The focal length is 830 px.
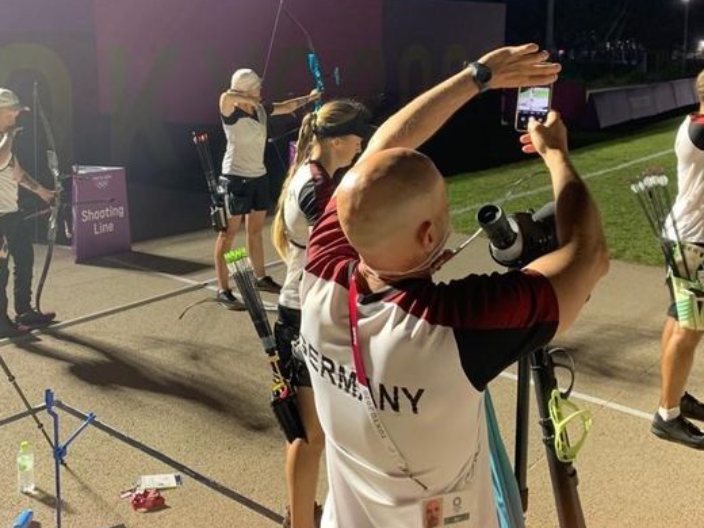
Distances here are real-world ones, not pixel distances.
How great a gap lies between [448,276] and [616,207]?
15.7 feet

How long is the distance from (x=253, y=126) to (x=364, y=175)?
614 cm

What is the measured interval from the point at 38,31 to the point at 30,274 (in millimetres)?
7093

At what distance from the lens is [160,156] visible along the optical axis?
14.9 meters

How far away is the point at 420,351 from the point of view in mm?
1769

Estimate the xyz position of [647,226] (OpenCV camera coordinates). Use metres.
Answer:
(3.72, -0.47, 10.75)

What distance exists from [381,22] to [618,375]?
16764 mm

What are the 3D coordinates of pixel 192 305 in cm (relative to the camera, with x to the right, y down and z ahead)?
(-140, 36, 731)

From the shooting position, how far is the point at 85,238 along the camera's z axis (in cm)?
896

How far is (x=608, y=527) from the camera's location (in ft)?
13.0

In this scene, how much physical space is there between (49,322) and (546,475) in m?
4.22

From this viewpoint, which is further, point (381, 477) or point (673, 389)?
point (673, 389)

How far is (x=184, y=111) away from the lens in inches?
608

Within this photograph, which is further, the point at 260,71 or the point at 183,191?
the point at 260,71

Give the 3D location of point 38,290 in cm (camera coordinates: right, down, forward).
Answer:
(-265, 22, 692)

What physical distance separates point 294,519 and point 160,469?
1348 millimetres

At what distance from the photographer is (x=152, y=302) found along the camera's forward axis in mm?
7423

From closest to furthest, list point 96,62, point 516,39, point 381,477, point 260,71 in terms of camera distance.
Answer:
point 381,477 < point 96,62 < point 260,71 < point 516,39

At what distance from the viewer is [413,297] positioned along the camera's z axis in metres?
1.79

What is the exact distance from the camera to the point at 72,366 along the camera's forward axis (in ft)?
19.3

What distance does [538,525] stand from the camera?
13.0 ft

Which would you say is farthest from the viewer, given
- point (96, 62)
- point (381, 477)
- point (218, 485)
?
point (96, 62)

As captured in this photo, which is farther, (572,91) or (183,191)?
(572,91)
